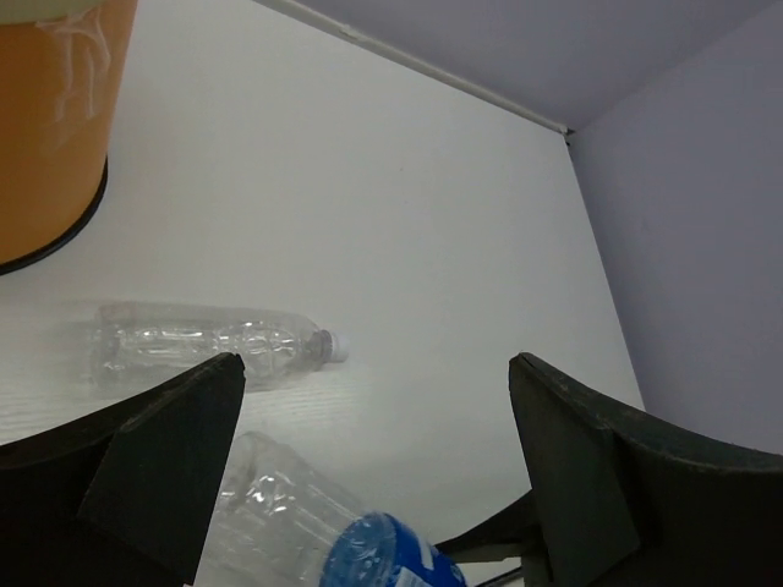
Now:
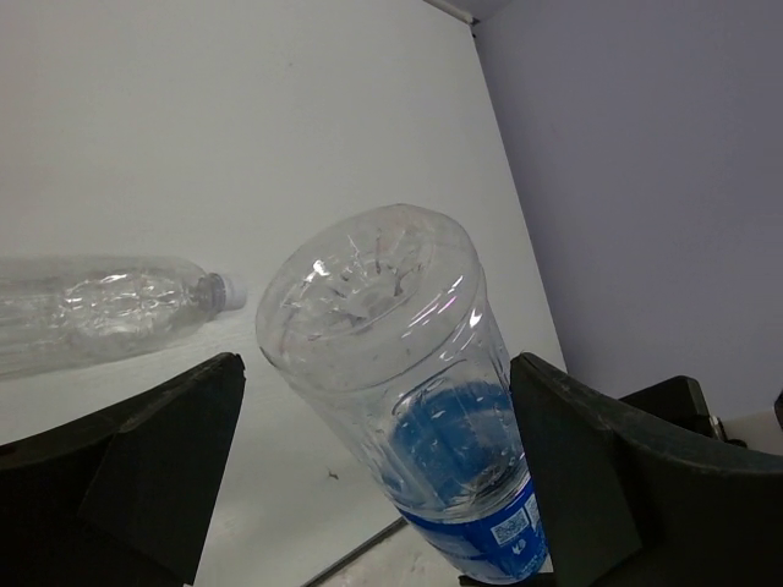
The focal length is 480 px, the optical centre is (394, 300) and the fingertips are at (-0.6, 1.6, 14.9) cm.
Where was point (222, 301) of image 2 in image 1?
[328, 354]
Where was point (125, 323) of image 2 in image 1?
[254, 361]
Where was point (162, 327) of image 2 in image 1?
[279, 370]
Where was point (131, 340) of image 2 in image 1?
[256, 377]
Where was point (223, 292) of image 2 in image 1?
[330, 347]
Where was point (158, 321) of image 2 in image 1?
[277, 364]
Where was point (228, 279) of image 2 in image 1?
[335, 336]
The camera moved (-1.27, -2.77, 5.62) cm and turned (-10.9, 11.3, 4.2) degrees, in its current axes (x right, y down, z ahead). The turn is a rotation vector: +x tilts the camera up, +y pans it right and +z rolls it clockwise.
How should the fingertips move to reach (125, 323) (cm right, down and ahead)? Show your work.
Match in image 1: (254, 361)
Lens distortion: small
Corrected for the turn = (254, 361) rotated by (10.9, -11.3, -4.2) degrees = (147, 285)
Parallax in y = 285 - 323 = -38 px
Pixels from centre = 285 - 300 = -15 px
Depth = (focal length * move down - pixels from centre * move ahead) / parallax = (480 * (-2.77) - (-15) * 5.62) / (-38) = (-1329.6 - (-84.3)) / (-38) = -1245.3 / (-38) = 32.8 cm
Right of the camera ~ -18.6 cm
Down from the camera ~ 1.6 cm
From the fingertips = (right, down, depth) - fingertips = (-18.6, 1.6, 32.8) - (-0.6, 1.6, 14.9) = (-18.0, 0.0, 17.9) cm
If I closed now, would that point be between the fingertips? no
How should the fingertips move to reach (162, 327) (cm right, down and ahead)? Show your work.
Match in image 1: (279, 370)
Lens distortion: small
Corrected for the turn = (279, 370) rotated by (10.9, -11.3, -4.2) degrees = (177, 292)
Parallax in y = 292 - 327 = -35 px
Pixels from centre = 292 - 300 = -8 px
Depth = (focal length * move down - pixels from centre * move ahead) / parallax = (480 * (-2.77) - (-8) * 5.62) / (-35) = (-1329.6 - (-44.96)) / (-35) = -1284.64 / (-35) = 36.7 cm
Right of the camera ~ -17.9 cm
Down from the camera ~ 2.1 cm
From the fingertips = (right, down, depth) - fingertips = (-17.9, 2.1, 36.7) - (-0.6, 1.6, 14.9) = (-17.3, 0.5, 21.8) cm
If I closed now, would that point be between the fingertips? no
